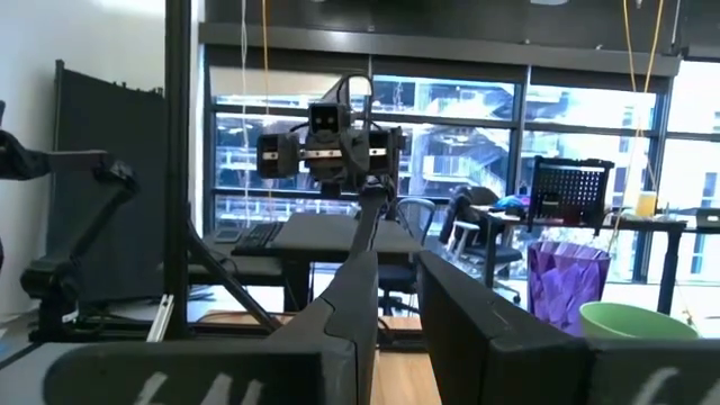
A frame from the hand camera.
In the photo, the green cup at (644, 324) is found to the right of the gripper.
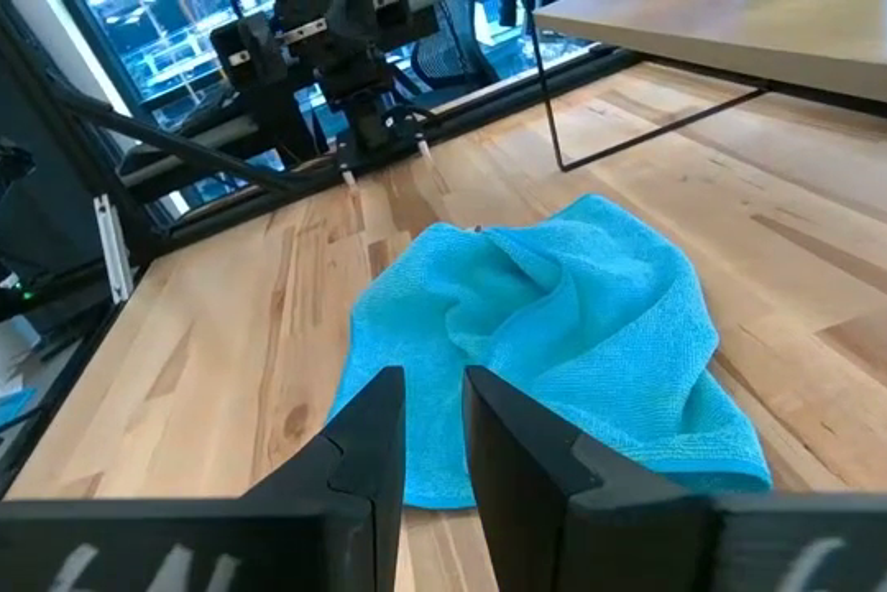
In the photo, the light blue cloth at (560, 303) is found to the right of the gripper.
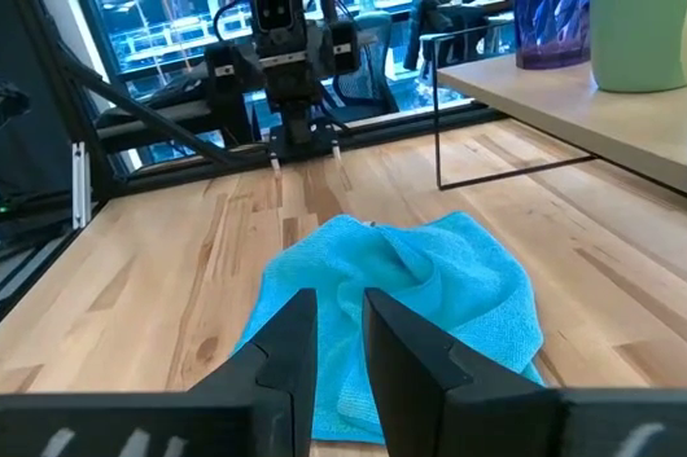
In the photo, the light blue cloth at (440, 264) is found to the right of the gripper.
